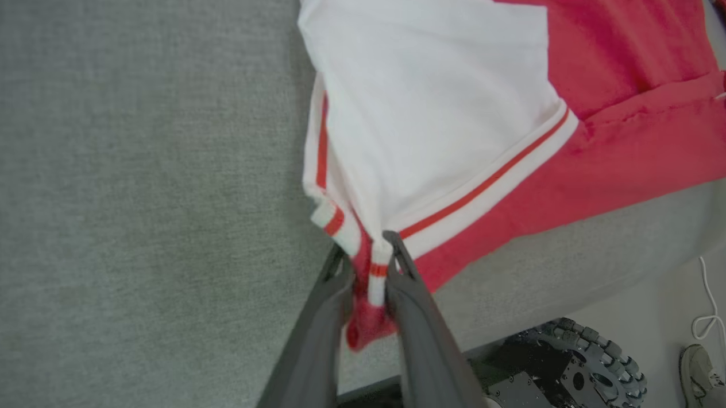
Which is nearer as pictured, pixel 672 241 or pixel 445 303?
pixel 445 303

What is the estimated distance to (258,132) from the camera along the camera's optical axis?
0.11 meters

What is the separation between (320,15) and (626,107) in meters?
0.19

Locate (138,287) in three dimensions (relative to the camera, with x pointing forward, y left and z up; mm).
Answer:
(102, 85, -32)

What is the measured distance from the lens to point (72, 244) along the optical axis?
9.1 centimetres

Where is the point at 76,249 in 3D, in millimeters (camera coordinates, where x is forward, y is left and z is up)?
(92, 100, -16)

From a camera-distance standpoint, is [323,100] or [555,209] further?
[555,209]

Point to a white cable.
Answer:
(707,287)

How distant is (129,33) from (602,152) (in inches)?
9.64

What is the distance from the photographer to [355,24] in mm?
126

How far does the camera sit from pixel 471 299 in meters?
0.16

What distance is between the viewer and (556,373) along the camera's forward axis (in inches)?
14.92

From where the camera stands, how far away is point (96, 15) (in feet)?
0.32

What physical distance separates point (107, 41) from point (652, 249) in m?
0.36

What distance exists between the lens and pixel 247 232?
113 mm

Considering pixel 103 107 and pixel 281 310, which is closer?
pixel 103 107

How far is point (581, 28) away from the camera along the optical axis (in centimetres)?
16.7

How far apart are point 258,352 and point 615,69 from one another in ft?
0.88
